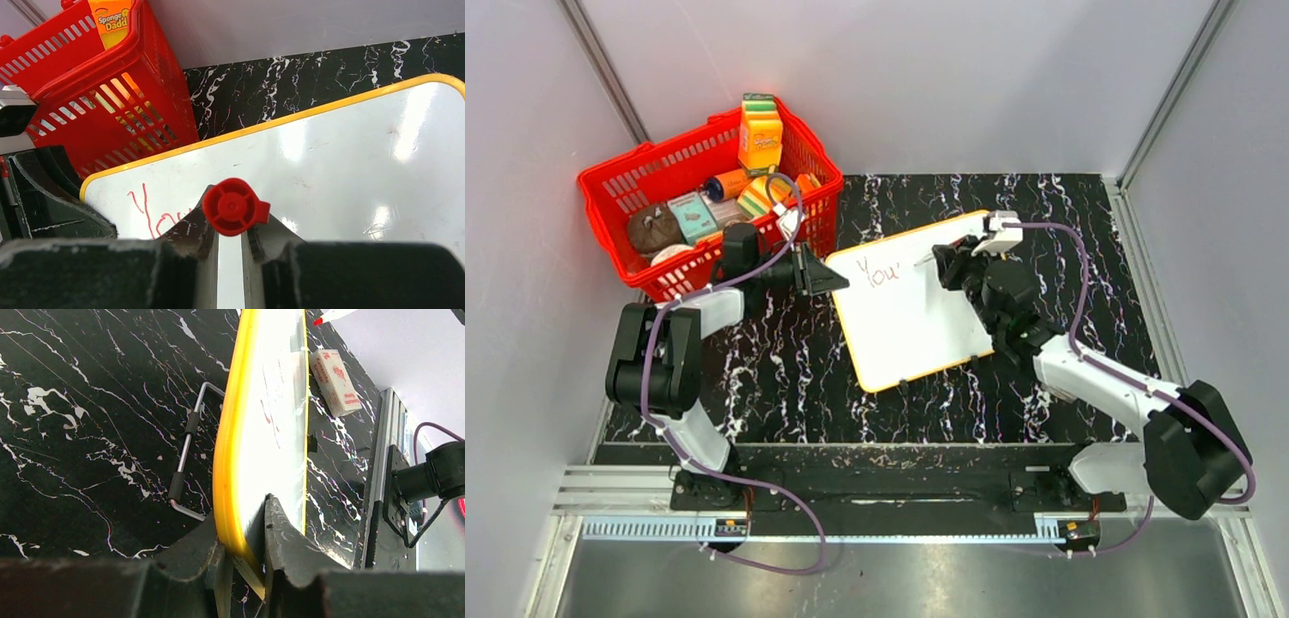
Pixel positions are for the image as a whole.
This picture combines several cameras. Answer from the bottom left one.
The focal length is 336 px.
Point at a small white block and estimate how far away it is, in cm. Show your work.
Position in the image: (336, 381)
Opposite edges: (319, 350), (348, 414)
Apparent span = sqrt((348 - 319)**2 + (414 - 350)**2) = 70 px
Real span ~ 11.8 cm
Distance = focal length * real span / apparent span = 336 * 11.8 / 70 = 56.6 cm
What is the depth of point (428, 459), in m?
0.561
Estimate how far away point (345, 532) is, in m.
0.461
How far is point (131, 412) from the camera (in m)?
0.286
